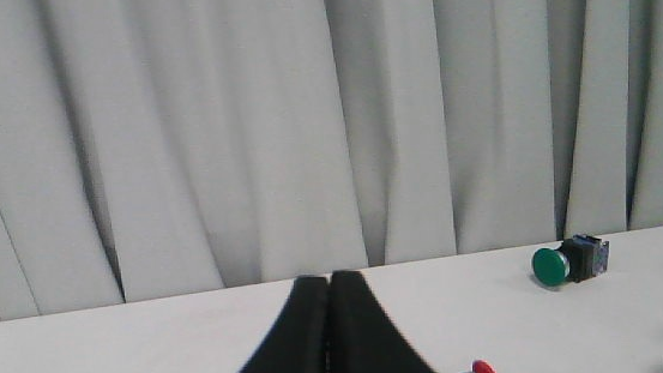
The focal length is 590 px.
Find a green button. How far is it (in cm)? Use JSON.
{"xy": [549, 262], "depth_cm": 56.5}
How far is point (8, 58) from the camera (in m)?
0.55
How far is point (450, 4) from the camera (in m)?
0.59
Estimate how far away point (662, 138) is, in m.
0.64
